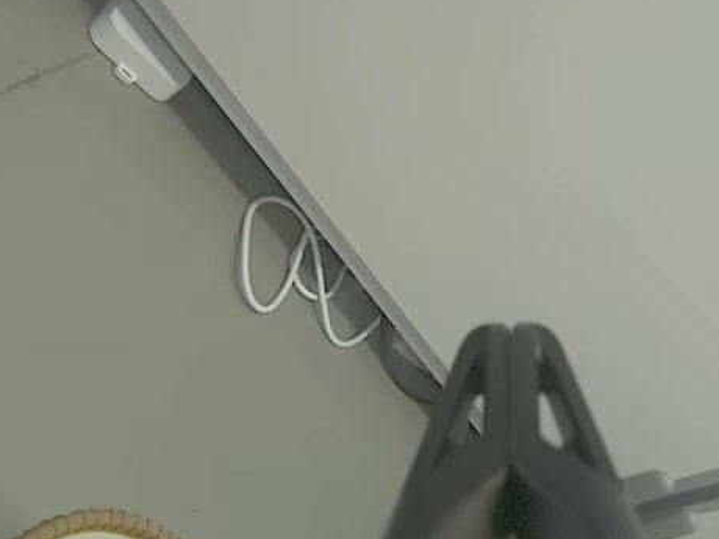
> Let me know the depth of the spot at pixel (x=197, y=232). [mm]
786 mm or so.
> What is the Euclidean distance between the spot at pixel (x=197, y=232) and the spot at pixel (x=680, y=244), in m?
Somewhere around 0.470 m.
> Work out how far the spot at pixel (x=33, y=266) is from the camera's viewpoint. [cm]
64.3 cm or so.
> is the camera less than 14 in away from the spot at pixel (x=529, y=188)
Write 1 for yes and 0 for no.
0
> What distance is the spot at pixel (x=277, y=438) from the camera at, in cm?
Roughly 75.8 cm from the viewpoint.
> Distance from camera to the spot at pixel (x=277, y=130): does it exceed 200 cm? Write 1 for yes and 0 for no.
0
